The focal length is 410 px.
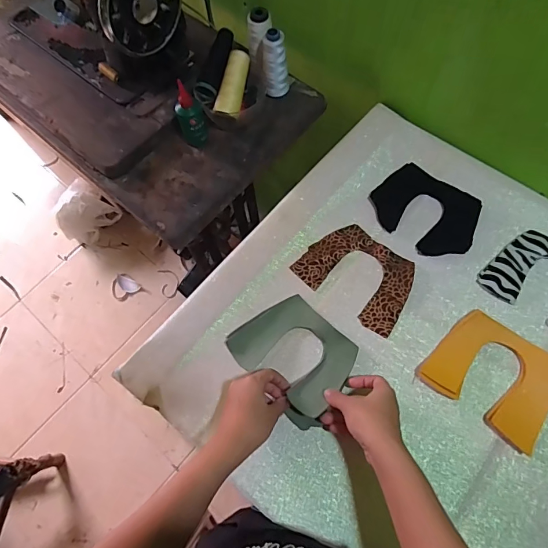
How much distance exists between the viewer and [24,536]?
1.133 meters

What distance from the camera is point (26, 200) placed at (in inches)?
64.23

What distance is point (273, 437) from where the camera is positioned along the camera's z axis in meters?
0.515

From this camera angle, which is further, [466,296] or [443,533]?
[466,296]

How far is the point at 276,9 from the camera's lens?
0.724 m

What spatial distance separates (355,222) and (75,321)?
1.156 meters

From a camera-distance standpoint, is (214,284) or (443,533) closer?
(443,533)

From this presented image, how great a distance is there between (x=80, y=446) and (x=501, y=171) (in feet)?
4.294

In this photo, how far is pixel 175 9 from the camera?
64.6 centimetres

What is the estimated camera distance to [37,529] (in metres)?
1.152

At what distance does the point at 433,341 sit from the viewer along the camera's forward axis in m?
0.553

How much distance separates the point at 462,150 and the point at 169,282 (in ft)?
3.421

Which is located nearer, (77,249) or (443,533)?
(443,533)

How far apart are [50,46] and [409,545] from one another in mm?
997

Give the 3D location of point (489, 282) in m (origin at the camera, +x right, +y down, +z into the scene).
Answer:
(0.304, 0.012, 0.572)

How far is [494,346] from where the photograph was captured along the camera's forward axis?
0.535 m

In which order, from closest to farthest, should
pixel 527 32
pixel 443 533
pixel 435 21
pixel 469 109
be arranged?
pixel 443 533, pixel 527 32, pixel 435 21, pixel 469 109

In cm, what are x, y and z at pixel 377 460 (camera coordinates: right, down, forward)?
(10.3, 18.6, 40.4)

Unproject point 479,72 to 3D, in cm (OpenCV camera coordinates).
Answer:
(28.3, -27.8, 56.0)

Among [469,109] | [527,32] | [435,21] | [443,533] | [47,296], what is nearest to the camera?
[443,533]

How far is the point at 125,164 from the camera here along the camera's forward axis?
696mm

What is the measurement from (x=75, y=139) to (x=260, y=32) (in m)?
0.370

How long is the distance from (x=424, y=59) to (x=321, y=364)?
0.471m
